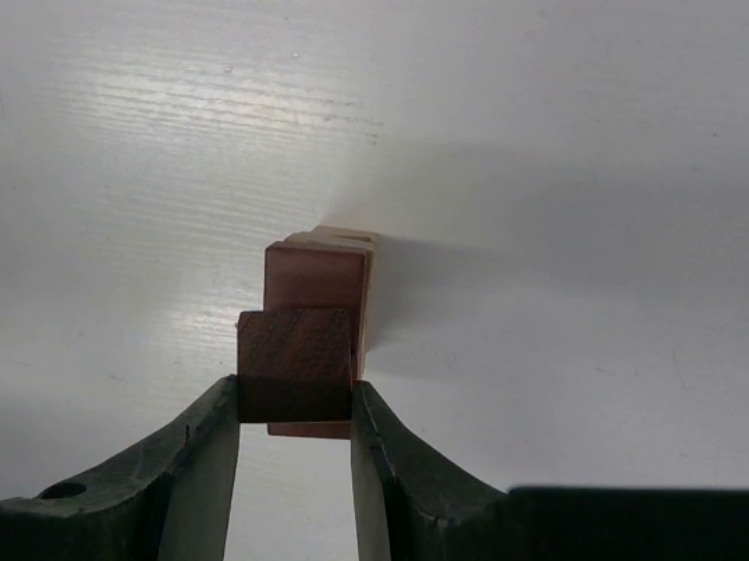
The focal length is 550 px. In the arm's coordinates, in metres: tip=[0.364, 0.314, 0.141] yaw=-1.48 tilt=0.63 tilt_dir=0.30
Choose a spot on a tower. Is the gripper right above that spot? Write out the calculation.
Tower: pixel (318, 273)
Spot straight below the gripper: (295, 393)
Error right in the picture ≈ 0.004 m
Error up in the picture ≈ 0.029 m
Picture right, in the arm's axes = (cos(yaw), sin(yaw)) = (cos(-1.48), sin(-1.48)) = (0.091, -0.996)
Picture up, in the arm's axes = (-sin(yaw), cos(yaw)) = (0.996, 0.091)
Move = error right × picture right + error up × picture up = 0.004 × (0.091, -0.996) + 0.029 × (0.996, 0.091) = (0.029, -0.001) m
New position = tip + move = (0.364, 0.314) + (0.029, -0.001) = (0.393, 0.313) m
Length of the move = √(0.029² + (-0.001)²) = 0.029 m
Lined up (within 0.02 m)? 0.029 ≥ 0.02, so no
